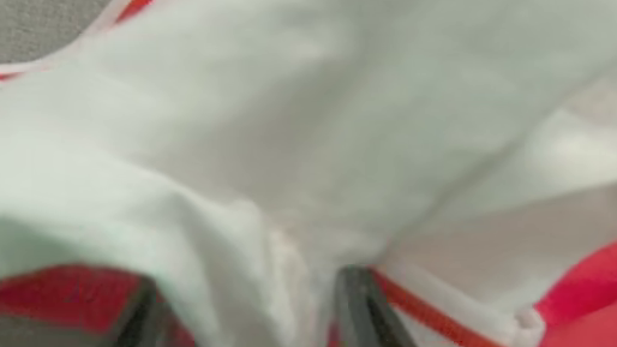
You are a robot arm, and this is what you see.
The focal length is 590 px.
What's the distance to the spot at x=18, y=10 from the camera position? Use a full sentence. From the look of it, the spot at x=18, y=10 is 17.3 cm from the camera.
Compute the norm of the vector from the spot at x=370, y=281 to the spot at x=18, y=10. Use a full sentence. The distance of the spot at x=370, y=281 from the spot at x=18, y=10 is about 14.0 cm.
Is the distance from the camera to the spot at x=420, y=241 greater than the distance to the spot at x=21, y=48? No
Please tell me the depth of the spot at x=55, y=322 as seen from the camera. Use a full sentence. In this image, the depth of the spot at x=55, y=322 is roughly 10.8 cm.
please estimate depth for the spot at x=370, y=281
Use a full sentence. The distance from the camera to the spot at x=370, y=281 comes out to 9.7 cm.
